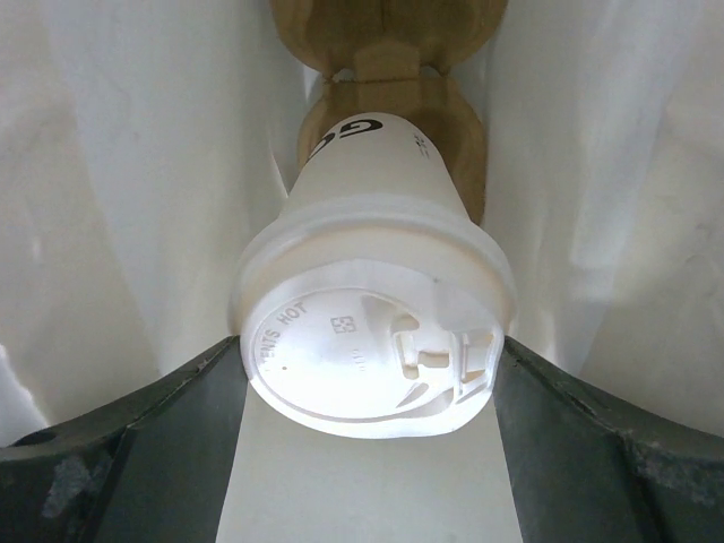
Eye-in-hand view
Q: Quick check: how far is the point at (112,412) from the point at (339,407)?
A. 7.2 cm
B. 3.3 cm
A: A.
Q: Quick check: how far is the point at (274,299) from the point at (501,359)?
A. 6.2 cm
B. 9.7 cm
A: A.
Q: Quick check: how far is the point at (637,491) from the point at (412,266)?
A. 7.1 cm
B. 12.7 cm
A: A.
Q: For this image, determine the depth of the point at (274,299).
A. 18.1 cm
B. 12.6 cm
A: B.
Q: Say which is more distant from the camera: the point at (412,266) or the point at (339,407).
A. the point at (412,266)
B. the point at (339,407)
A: B.
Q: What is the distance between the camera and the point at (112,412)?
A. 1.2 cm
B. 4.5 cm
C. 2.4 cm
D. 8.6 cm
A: D.
